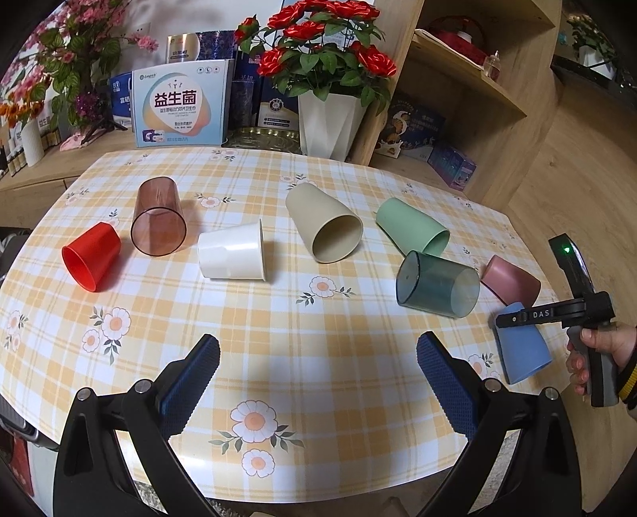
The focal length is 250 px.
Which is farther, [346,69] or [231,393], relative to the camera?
[346,69]

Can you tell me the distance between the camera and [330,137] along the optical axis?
1.645 ft

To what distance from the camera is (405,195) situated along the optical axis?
0.501 meters

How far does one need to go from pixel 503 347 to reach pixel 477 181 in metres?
0.601

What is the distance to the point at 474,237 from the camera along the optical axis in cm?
46.1

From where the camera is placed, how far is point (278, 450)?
0.505ft

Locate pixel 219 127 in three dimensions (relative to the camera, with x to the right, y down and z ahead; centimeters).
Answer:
(-24.6, -34.5, 51.1)

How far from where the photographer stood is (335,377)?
0.211 m

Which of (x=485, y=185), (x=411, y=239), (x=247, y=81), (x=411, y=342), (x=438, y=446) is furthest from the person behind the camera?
(x=485, y=185)

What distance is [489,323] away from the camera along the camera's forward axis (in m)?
0.297

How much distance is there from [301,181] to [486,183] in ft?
1.905

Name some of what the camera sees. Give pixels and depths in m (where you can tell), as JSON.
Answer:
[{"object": "blue cup", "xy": [526, 350]}, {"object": "table", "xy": [279, 358], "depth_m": 0.212}]

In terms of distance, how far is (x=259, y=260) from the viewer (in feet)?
0.734

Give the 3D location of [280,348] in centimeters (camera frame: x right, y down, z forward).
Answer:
(-3.4, 7.9, 21.9)

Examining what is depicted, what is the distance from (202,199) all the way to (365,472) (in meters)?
0.401

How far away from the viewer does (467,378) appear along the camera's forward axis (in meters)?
0.069

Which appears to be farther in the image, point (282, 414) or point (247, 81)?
point (247, 81)

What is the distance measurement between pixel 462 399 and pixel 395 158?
801mm
